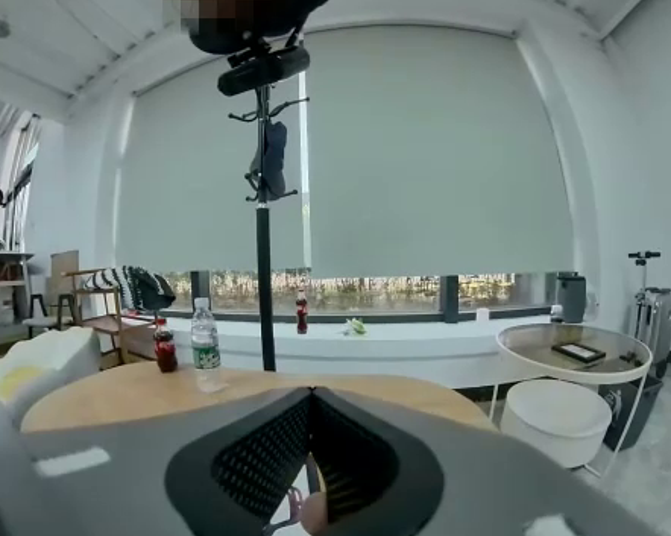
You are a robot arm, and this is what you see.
Operator: Depth estimate for the surface at x=362, y=192, please. Don't use digits.
Robot: Four feet
Operator: Tell me if the surface at x=486, y=240 is farther away than the surface at x=223, y=275. Return a boolean.
Robot: False
Operator: Is the surface at x=359, y=292 in excess of 2.2 feet from the lens? Return a boolean.
Robot: True
Operator: What's the z-distance of the surface at x=169, y=164 from the camera? Don't use digits.
Robot: Five feet
Operator: distance from the surface at x=486, y=240 to the surface at x=378, y=148? Don't use digits.
Robot: Three feet
Operator: Please tell me the depth of the surface at x=378, y=148 as seen from the camera. Don't use digits.
Robot: Four feet
